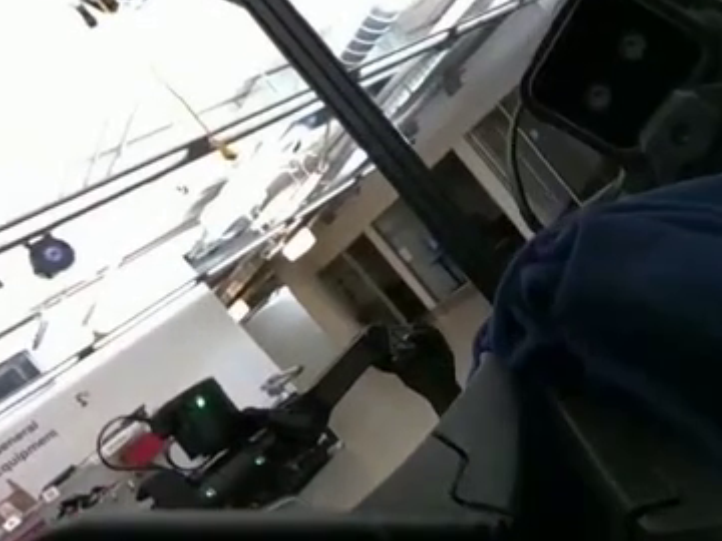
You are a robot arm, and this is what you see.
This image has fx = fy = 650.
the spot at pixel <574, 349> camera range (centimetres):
9.0
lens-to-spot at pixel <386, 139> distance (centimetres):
69.6
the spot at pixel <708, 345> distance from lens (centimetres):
8.1
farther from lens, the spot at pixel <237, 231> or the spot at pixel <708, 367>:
spot at pixel <237, 231>
